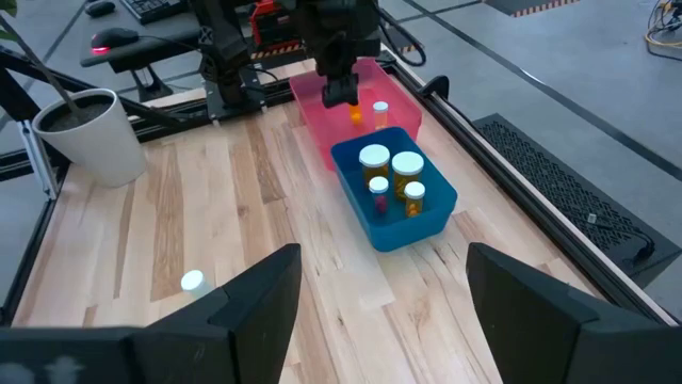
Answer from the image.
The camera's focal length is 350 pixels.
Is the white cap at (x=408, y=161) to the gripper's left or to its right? right
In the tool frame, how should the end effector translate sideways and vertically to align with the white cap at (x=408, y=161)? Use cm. Move the gripper 8.2 cm to the right and 7.9 cm down.
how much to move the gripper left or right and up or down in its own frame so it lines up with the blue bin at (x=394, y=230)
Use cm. To center the blue bin at (x=394, y=230) on the tool axis, the gripper moves 5.4 cm to the right and 15.0 cm down.
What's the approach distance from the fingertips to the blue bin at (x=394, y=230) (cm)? About 31.2 cm, forward only.
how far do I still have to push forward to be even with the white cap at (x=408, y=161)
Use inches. The white cap at (x=408, y=161) is 15.6 in ahead.
